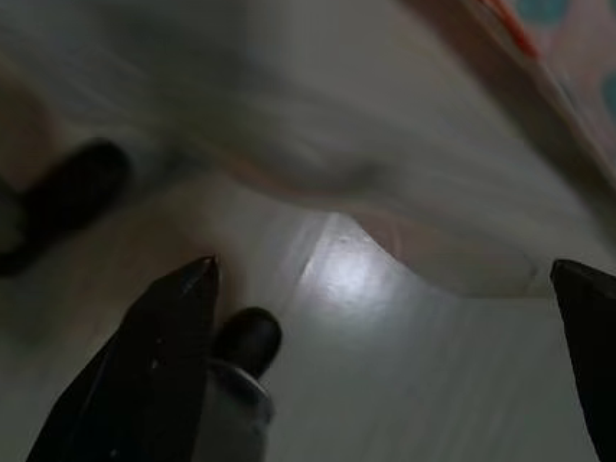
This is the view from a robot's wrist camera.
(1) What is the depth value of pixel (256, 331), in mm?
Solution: 616 mm
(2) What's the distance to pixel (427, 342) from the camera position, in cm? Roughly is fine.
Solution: 66 cm
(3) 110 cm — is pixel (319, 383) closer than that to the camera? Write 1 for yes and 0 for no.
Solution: 1
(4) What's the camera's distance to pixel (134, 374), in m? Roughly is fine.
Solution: 0.08 m
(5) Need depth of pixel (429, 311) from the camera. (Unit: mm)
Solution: 653 mm
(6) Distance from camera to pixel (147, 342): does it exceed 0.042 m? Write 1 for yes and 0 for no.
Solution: 1
